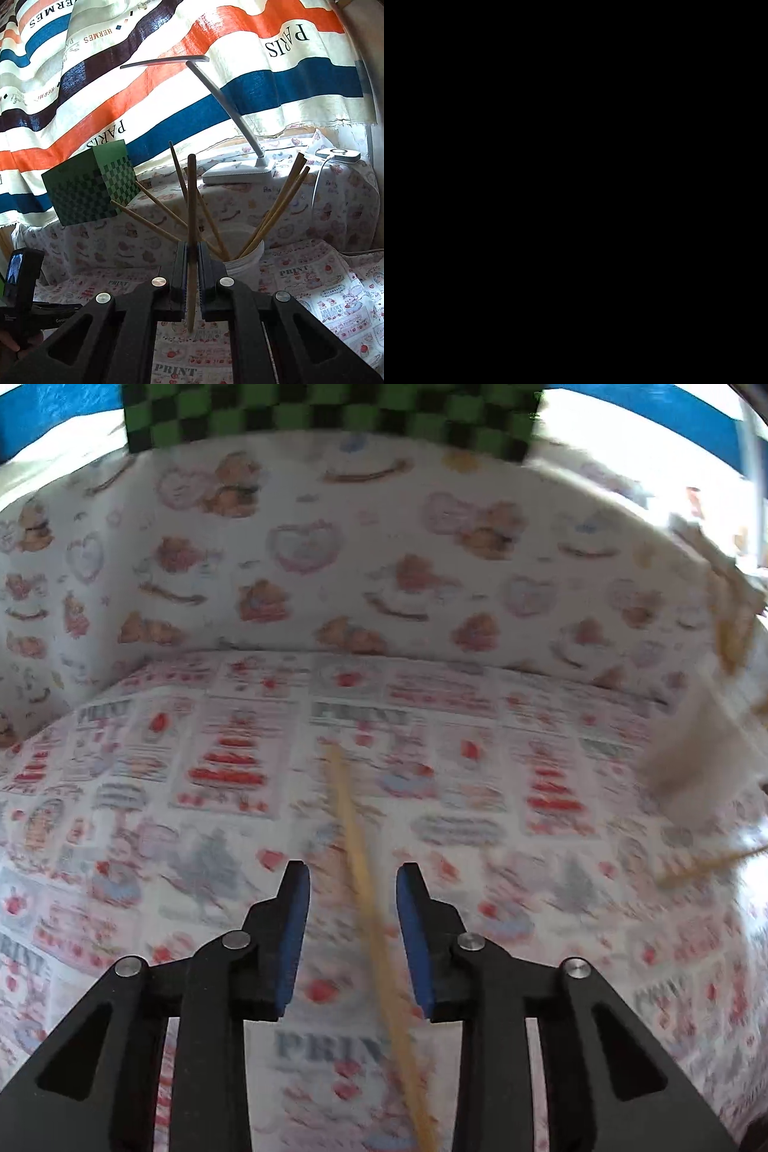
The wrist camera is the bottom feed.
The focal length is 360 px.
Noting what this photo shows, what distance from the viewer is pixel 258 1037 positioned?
4.07 inches

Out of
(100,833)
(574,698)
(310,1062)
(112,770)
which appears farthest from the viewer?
(574,698)

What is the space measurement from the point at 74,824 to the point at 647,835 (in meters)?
0.34

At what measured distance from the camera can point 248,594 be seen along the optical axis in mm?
178

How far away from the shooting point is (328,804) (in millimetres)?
167

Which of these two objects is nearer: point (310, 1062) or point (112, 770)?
point (310, 1062)

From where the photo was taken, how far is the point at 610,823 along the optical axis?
7.42 inches

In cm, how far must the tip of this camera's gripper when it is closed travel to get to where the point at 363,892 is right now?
2.2

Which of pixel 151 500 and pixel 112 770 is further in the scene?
pixel 112 770

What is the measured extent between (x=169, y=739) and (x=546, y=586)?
0.24m

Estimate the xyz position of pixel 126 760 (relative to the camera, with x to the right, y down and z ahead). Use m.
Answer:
(-0.137, -0.005, 0.160)

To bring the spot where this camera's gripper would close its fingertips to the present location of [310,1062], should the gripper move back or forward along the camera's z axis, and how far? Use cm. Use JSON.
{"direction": "back", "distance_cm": 2.7}

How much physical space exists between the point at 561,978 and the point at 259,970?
68 mm

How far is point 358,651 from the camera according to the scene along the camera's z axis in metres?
0.23

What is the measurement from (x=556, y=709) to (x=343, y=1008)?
225mm

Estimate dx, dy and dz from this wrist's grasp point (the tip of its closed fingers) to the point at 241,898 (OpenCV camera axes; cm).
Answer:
(-4.5, 1.5, 0.6)

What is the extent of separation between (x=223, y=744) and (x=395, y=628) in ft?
0.40

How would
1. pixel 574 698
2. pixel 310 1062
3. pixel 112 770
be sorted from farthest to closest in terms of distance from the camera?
pixel 574 698 → pixel 112 770 → pixel 310 1062

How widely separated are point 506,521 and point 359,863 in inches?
7.40

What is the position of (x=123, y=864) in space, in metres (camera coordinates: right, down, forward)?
(-0.117, 0.044, 0.129)

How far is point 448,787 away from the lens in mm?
183

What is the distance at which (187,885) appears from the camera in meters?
0.13

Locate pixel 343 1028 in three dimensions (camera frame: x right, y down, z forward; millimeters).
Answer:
(-13, 99, 112)

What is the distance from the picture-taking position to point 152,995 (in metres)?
0.06

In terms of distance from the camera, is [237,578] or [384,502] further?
[237,578]

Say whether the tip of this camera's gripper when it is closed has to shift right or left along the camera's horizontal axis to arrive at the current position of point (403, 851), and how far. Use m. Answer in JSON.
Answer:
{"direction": "right", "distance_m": 0.022}

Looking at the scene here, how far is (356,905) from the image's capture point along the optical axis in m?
0.14
